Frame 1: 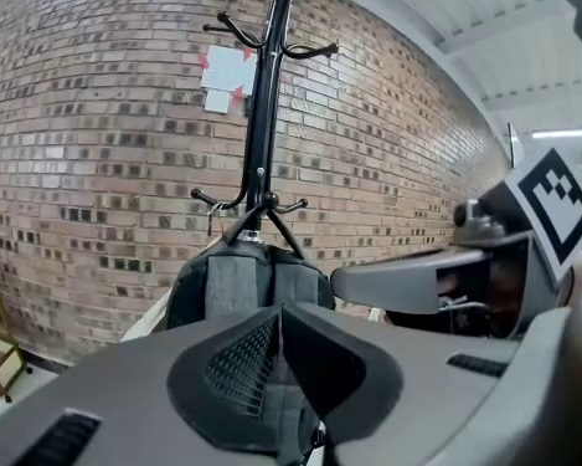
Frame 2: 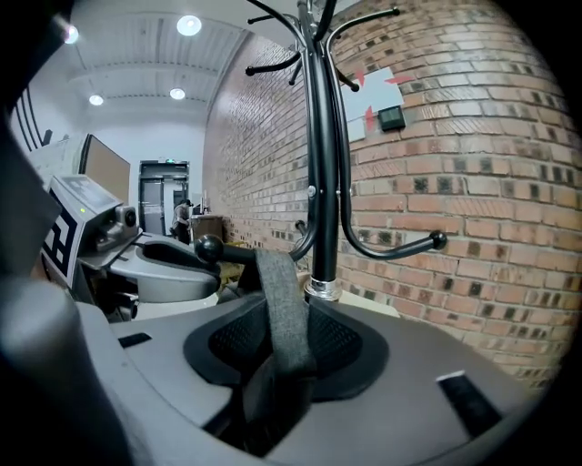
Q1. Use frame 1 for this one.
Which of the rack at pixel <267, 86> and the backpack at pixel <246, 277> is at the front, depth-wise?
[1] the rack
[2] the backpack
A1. 2

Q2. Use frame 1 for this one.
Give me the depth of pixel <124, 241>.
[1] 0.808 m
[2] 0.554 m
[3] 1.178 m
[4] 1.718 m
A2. 2

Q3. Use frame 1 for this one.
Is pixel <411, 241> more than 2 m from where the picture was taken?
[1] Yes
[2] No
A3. 2

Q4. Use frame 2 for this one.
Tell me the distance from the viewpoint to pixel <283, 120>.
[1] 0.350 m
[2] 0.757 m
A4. 2

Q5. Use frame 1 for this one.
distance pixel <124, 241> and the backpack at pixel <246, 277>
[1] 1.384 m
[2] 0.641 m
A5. 2

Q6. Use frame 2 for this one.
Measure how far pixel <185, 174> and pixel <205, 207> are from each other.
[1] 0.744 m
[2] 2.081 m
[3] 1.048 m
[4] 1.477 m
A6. 2

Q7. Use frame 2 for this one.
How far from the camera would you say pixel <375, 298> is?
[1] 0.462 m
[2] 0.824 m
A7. 1

